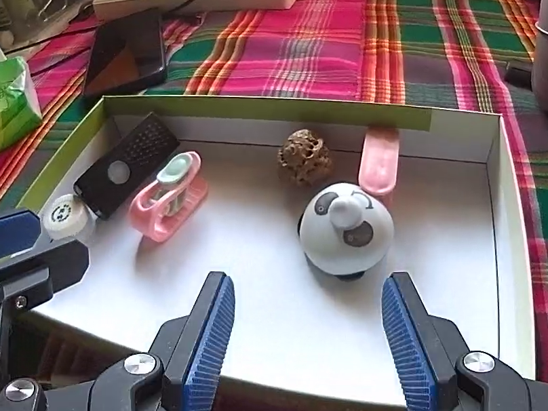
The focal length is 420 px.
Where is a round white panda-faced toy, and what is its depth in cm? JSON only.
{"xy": [346, 230], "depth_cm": 17.6}
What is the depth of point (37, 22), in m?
0.468
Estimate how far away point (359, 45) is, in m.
0.327
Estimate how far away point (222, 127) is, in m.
0.243
